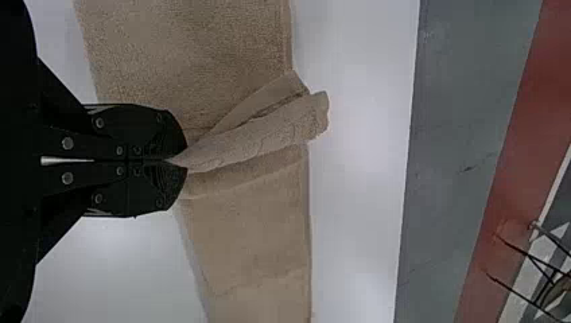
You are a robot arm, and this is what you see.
Estimate the true distance between the point at (533, 185) and the point at (375, 228). A rough figure will do. Answer in a sentence.
The distance separating the point at (533, 185) and the point at (375, 228) is roughly 9 ft.

Give the 3D distance separating the point at (485, 245) and the point at (453, 80). A rough figure will do. Answer in a sentence.
The segment joining the point at (485, 245) and the point at (453, 80) has a length of 6 ft.

Give me the depth of the point at (533, 185). A rough figure will do. Answer in a sentence.
In camera coordinates, the point at (533, 185) has a depth of 8 ft.

Which one is less deep in the scene, the point at (375, 228) or the point at (453, 80)? Answer in a sentence.
Between the point at (375, 228) and the point at (453, 80), the lens is nearest to the point at (375, 228).

Give an estimate of the distance between the point at (531, 193) and the point at (366, 255). A rough figure will do. Answer in a sentence.
distance from the point at (531, 193) to the point at (366, 255) is roughly 9 ft

